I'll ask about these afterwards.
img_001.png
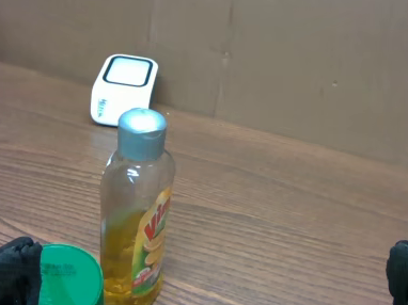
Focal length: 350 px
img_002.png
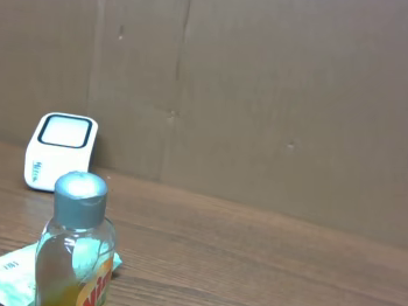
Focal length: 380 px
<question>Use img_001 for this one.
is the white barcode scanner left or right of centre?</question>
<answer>Left</answer>
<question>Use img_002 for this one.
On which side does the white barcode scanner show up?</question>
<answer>Left</answer>
